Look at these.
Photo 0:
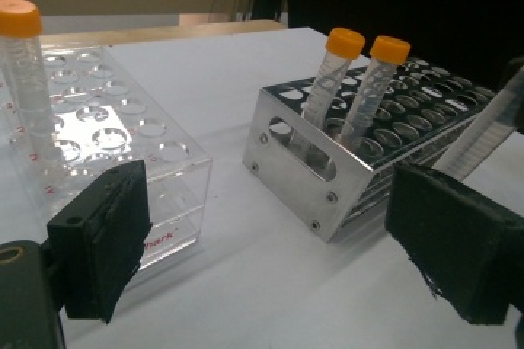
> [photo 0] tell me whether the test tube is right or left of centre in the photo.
right
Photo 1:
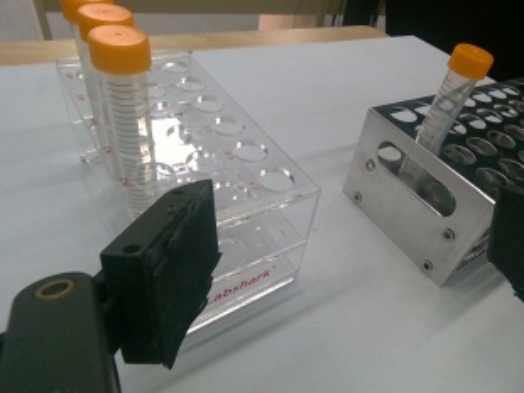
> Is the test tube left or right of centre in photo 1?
left
